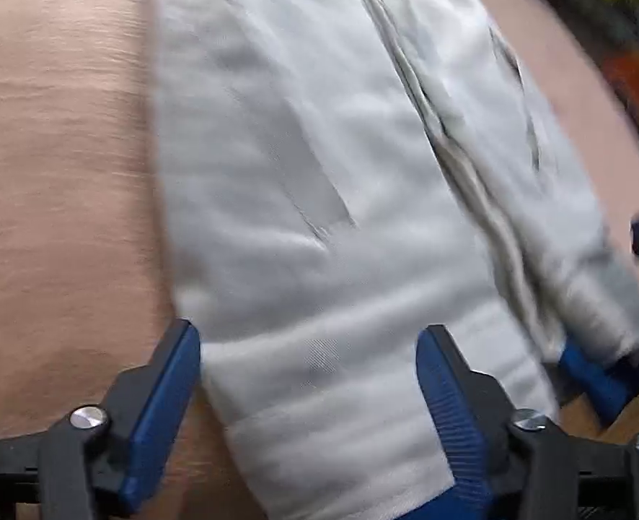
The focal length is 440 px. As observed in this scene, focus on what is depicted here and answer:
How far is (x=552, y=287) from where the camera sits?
0.744 ft

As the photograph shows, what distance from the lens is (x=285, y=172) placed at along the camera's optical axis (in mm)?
172

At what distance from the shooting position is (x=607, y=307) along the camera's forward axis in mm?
215

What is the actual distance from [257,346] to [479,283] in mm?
100

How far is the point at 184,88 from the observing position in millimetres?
167

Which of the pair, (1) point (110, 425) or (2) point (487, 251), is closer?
(1) point (110, 425)

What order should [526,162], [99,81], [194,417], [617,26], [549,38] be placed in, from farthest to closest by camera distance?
[617,26] → [549,38] → [526,162] → [99,81] → [194,417]

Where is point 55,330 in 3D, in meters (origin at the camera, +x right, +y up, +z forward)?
(-0.089, -0.026, 0.130)

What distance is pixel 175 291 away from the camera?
0.499 feet

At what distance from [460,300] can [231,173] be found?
0.106 meters

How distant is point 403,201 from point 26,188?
15.8 centimetres

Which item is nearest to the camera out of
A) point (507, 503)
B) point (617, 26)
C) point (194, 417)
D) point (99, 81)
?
point (507, 503)

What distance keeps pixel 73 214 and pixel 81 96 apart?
5.9cm

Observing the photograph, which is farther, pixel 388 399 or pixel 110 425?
pixel 388 399

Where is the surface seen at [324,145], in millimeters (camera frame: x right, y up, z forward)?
(2, 49, 188)

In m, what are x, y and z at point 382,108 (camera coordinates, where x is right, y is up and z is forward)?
(0.033, 0.076, 0.216)

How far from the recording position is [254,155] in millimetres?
168

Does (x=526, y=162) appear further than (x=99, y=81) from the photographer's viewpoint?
Yes

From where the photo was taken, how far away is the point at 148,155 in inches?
6.75

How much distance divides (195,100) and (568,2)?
275.5 centimetres

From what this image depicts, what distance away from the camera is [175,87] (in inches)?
6.56

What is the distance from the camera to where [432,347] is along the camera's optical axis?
11.0cm

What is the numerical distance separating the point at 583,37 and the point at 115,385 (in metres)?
2.448
